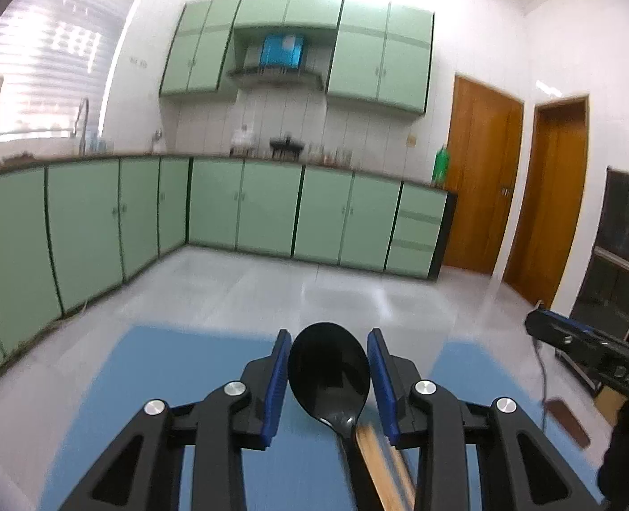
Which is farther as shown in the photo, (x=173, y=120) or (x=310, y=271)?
(x=173, y=120)

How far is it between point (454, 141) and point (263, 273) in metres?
2.094

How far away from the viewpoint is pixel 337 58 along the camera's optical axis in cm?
172.9

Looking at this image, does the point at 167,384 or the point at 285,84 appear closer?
the point at 167,384

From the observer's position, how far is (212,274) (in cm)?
173.1

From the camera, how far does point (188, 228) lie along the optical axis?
2.145m

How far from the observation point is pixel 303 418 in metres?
0.243

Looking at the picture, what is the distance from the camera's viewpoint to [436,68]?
2.004 m

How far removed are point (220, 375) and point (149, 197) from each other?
1657 millimetres

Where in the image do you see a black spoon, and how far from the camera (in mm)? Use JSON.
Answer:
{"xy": [329, 375], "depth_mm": 111}

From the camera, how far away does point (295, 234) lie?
6.850ft

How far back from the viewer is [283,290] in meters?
1.669

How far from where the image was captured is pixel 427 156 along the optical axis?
2295mm

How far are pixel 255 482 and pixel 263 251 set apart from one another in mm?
2031

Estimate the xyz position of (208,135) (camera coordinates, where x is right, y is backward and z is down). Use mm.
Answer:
(-1061, -2396, -1192)

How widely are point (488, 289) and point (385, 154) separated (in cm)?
157.6

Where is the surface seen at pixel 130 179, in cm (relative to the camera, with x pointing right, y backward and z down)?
(-105.8, -127.9, -44.5)
